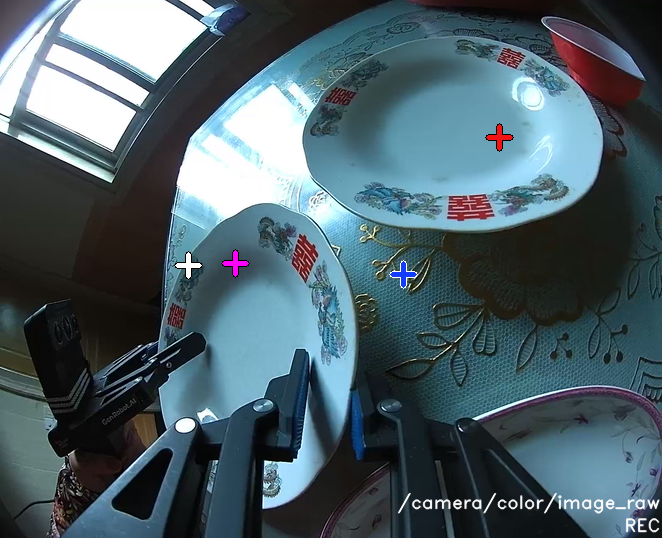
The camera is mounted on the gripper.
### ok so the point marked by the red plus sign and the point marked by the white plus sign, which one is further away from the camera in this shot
point marked by the white plus sign

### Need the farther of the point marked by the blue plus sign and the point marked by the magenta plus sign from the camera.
point marked by the magenta plus sign

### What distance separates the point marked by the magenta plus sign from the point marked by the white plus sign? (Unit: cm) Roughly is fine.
5

